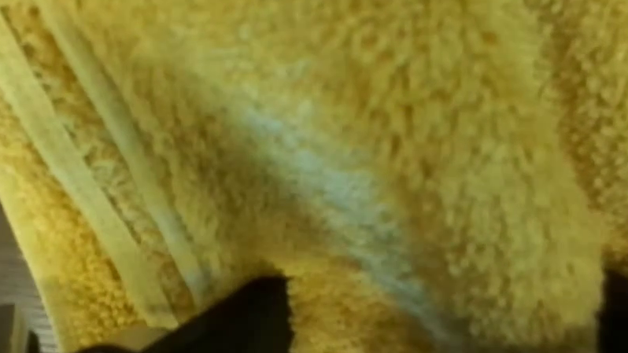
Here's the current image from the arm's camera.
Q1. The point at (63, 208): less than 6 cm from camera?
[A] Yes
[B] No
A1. [B]

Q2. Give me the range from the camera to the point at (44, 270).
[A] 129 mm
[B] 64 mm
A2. [A]

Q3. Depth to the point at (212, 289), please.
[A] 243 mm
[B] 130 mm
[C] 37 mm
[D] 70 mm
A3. [B]

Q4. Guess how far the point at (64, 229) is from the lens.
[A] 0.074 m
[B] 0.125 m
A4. [B]

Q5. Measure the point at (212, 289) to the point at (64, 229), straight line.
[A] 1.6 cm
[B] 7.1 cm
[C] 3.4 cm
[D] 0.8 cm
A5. [C]

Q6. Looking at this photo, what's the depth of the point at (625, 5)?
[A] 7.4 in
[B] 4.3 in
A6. [B]

